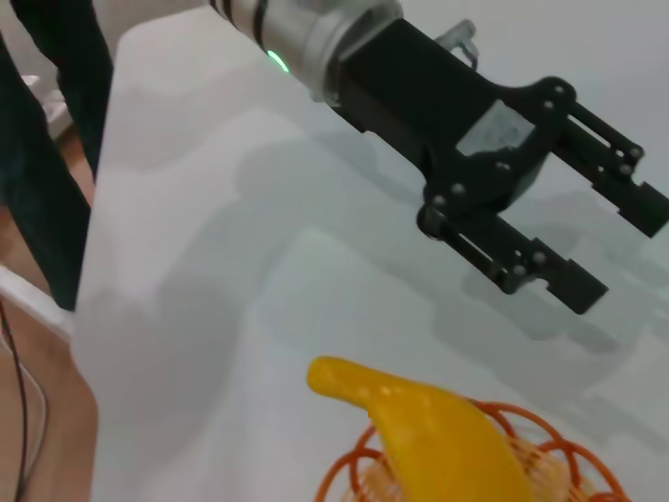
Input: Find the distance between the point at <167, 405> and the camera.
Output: 13.5 inches
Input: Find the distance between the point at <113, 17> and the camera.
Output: 85.6 inches
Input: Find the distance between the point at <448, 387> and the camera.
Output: 12.5 inches
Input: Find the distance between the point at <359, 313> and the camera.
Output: 14.1 inches
